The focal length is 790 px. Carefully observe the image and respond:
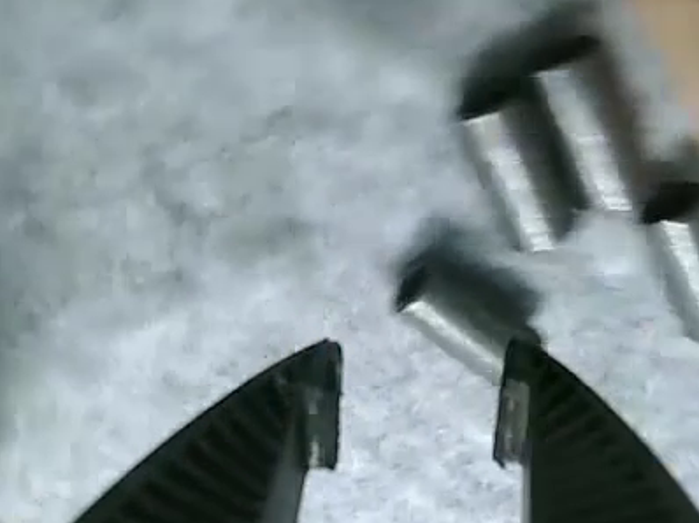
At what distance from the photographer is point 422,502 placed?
0.222 meters

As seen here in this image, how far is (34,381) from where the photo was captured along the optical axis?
0.202m

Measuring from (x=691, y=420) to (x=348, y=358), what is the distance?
9.4cm

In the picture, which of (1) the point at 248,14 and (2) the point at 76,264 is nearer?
(1) the point at 248,14

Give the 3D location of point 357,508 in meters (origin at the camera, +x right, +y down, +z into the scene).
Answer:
(0.002, 0.068, 0.222)

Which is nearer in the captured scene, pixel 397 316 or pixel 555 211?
pixel 555 211

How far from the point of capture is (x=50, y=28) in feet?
0.549

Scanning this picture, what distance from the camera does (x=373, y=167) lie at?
18.1 cm

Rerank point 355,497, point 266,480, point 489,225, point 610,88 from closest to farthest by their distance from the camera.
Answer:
point 266,480
point 610,88
point 489,225
point 355,497

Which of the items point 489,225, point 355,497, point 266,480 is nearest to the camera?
point 266,480

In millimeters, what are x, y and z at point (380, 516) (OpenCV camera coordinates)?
(9, 71, 224)

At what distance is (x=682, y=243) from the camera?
0.568ft

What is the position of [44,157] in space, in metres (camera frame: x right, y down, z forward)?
(-0.067, -0.023, 0.179)

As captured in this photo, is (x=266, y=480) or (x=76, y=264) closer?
(x=266, y=480)

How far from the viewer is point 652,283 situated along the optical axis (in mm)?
194

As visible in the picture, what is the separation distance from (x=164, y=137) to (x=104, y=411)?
0.074m

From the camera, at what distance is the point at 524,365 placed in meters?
0.120

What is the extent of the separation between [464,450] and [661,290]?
0.219ft

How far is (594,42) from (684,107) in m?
0.030

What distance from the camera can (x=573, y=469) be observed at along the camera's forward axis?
9.8 centimetres

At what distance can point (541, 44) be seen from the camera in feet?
0.559

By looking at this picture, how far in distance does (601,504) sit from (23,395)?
6.14 inches

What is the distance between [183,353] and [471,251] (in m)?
0.075
